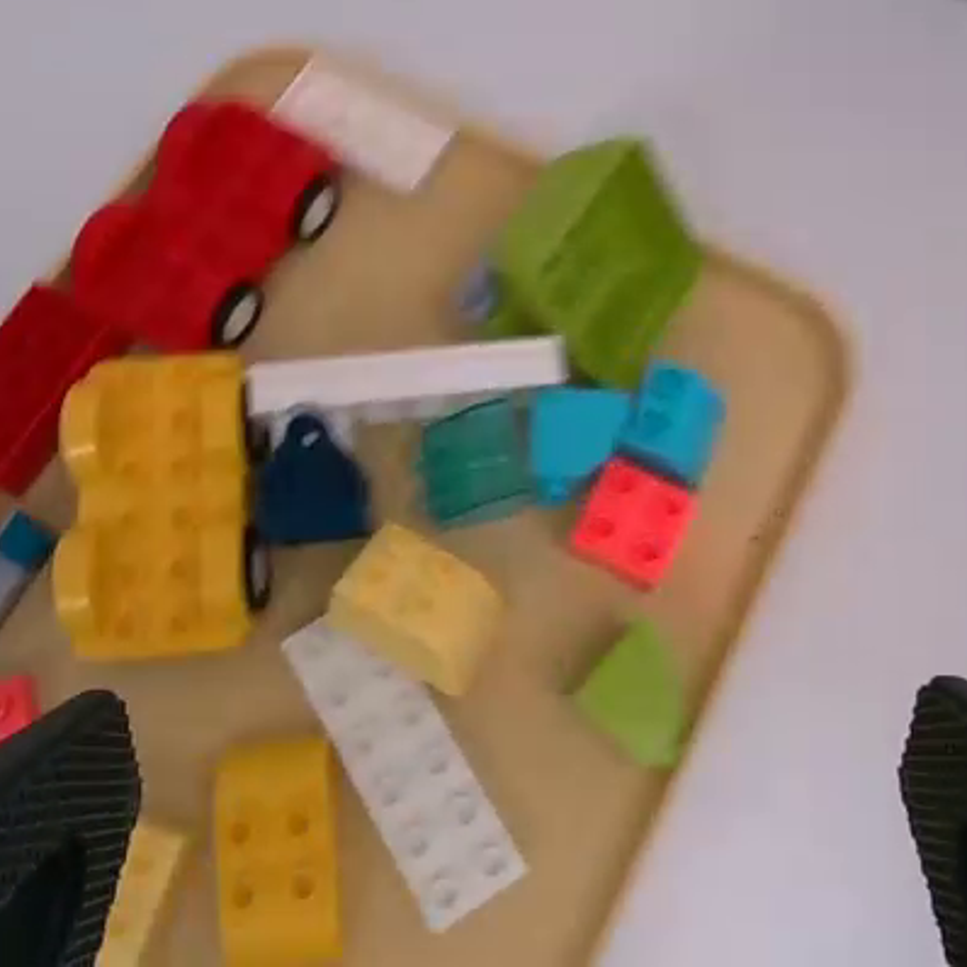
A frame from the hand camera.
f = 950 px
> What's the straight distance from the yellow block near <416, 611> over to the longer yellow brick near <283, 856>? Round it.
8 cm
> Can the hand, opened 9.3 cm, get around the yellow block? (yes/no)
yes
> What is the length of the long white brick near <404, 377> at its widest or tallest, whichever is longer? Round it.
10 cm
